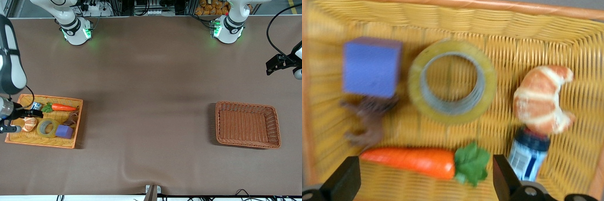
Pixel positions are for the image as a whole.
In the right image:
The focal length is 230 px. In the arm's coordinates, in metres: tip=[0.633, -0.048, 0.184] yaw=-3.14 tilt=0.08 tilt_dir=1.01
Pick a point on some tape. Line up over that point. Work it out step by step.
Tape: pixel (452, 81)
Spot straight below the gripper: (438, 93)
Gap right in the picture ≈ 0.020 m
Gap up in the picture ≈ 0.018 m
Picture right, in the arm's axes = (cos(yaw), sin(yaw)) = (cos(-3.14), sin(-3.14)) = (-1.000, -0.002)
Picture up, in the arm's axes = (-sin(yaw), cos(yaw)) = (0.002, -1.000)
Move = gap right × picture right + gap up × picture up = 0.020 × (-1.000, -0.002) + 0.018 × (0.002, -1.000) = (-0.020, -0.018) m
Goal = tip + move = (0.633, -0.048) + (-0.020, -0.018) = (0.613, -0.066) m
Length of the move = √((-0.020)² + (-0.018)²) = 0.027 m
Lined up to begin with (within 0.02 m)? 0.027 ≥ 0.02, so no
